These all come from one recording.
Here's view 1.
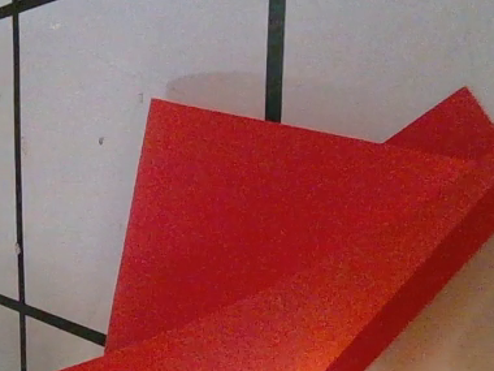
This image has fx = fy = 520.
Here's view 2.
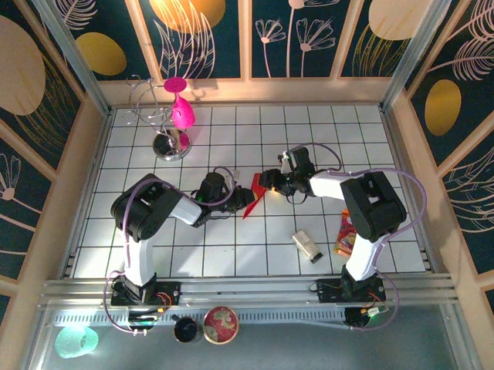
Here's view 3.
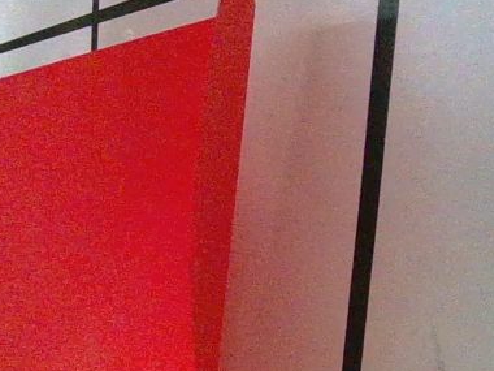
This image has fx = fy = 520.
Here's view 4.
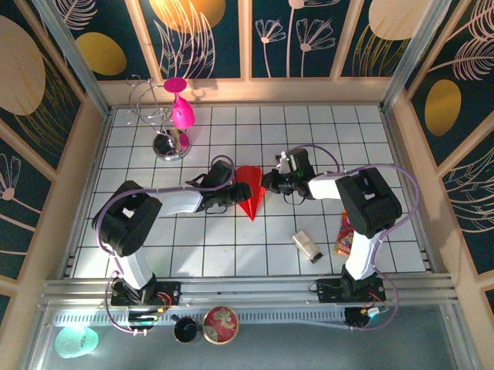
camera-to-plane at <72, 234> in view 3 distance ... 105 millimeters
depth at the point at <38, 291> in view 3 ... 104 millimeters
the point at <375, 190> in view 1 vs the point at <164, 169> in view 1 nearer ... the point at <375, 190> in view 1
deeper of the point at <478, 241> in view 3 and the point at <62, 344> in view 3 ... the point at <62, 344> in view 3
